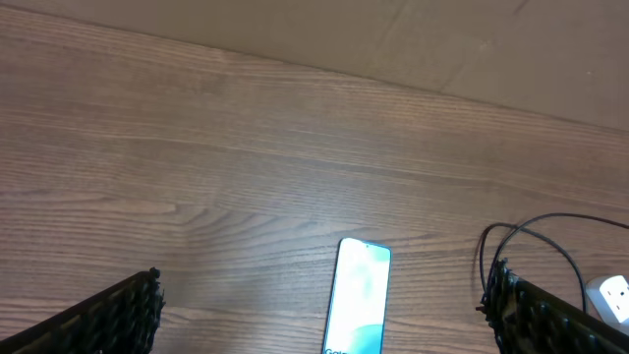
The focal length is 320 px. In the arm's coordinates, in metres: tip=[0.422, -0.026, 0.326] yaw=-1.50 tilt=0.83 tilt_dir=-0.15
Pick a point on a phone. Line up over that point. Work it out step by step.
Phone: at (355, 330)
Going straight down, the gripper lands at: (249, 291)
Error right in the picture ≈ 0.136 m
Error up in the picture ≈ -0.047 m
Picture right, in the arm's axes = (cos(yaw), sin(yaw)) = (cos(-1.50), sin(-1.50)) = (0.071, -0.997)
Picture up, in the arm's axes = (-sin(yaw), cos(yaw)) = (0.997, 0.071)
Move = error right × picture right + error up × picture up = 0.136 × (0.071, -0.997) + (-0.047) × (0.997, 0.071) = (-0.037, -0.139) m
New position = tip + move = (0.422, -0.026) + (-0.037, -0.139) = (0.385, -0.165) m
Length of the move = √((-0.037)² + (-0.139)²) = 0.144 m
Lined up to begin with (within 0.02 m)? 0.144 ≥ 0.02, so no
